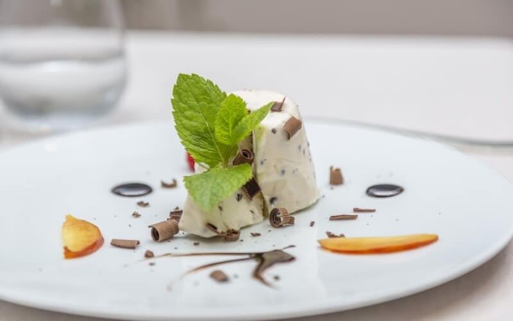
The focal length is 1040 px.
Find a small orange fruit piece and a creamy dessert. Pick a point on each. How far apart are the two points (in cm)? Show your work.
Small orange fruit piece: pixel (377, 243), depth ≈ 44.8 cm
Creamy dessert: pixel (240, 156), depth ≈ 49.0 cm
Offset in the image plane ≈ 7.0 cm
Depth offset = 49.0 - 44.8 = 4.2 cm
Distance = sqrt(offset in the image plane^2 + depth offset^2) = sqrt(7.0^2 + 4.2^2) = 8.2 cm
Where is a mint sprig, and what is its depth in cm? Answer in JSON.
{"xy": [212, 137], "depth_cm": 50.0}
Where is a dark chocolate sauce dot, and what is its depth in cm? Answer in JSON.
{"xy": [132, 189], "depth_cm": 54.5}
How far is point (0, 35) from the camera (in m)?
0.675
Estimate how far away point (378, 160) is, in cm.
56.3
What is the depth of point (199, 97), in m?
0.504
